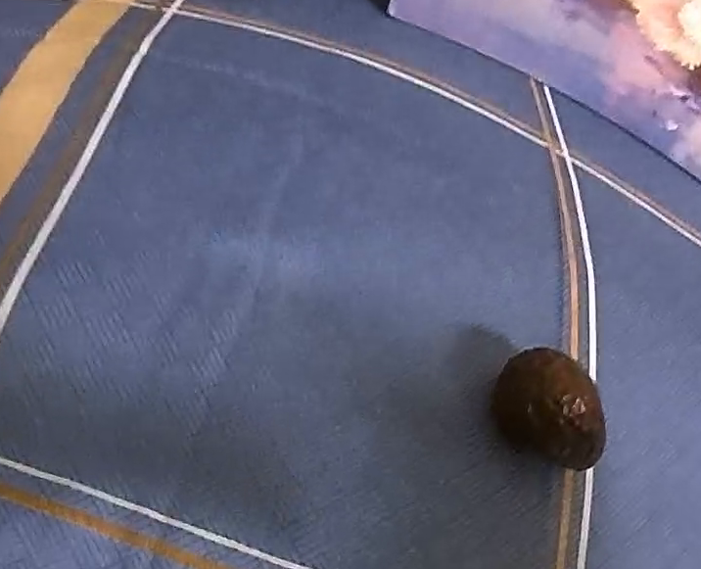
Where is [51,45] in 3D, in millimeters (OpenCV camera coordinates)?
(-117, -111, 223)

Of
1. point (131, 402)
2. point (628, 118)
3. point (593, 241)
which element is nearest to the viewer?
point (131, 402)

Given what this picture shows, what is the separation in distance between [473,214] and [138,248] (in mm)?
129

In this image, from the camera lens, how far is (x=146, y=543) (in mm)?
133

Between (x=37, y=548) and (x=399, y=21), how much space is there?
1.009 feet

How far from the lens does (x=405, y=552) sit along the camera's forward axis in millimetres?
157

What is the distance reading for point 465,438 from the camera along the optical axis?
0.183 m

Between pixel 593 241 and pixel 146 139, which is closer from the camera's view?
pixel 146 139

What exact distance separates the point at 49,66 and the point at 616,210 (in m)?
0.263

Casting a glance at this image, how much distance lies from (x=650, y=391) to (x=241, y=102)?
19.9 centimetres

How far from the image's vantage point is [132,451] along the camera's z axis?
145 mm

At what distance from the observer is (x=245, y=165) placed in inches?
8.32

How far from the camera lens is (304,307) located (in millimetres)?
187

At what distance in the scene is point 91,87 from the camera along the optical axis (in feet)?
0.701

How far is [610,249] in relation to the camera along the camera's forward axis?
10.35 inches

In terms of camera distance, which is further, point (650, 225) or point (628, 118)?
point (628, 118)

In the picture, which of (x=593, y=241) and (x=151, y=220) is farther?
(x=593, y=241)

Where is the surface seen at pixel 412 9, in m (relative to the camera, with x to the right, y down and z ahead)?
(0.043, -0.155, 0.313)

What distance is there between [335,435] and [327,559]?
0.036 m

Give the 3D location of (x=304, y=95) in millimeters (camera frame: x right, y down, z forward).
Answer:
(-15, -80, 245)

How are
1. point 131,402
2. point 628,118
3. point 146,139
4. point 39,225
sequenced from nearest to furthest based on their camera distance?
point 131,402
point 39,225
point 146,139
point 628,118

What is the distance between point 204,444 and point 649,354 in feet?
0.629

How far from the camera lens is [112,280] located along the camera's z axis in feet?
0.557
